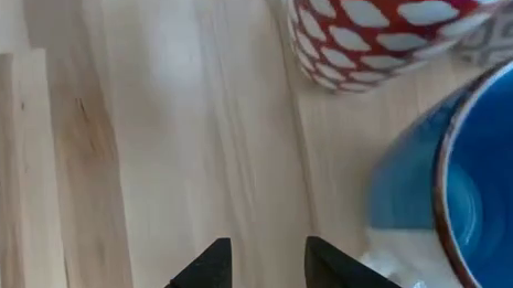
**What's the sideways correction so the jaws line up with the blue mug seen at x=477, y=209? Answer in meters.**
Around 0.115 metres right.

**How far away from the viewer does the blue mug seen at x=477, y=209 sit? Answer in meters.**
It's 0.186 metres away.

